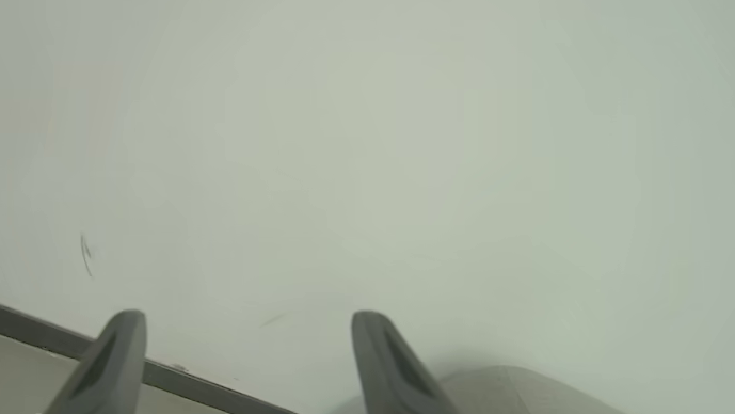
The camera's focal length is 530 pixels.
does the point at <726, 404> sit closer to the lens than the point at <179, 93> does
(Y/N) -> N
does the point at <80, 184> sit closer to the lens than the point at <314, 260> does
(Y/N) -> Y
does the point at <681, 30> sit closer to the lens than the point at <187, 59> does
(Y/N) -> N
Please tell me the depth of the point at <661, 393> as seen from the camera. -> About 0.94 metres from the camera.
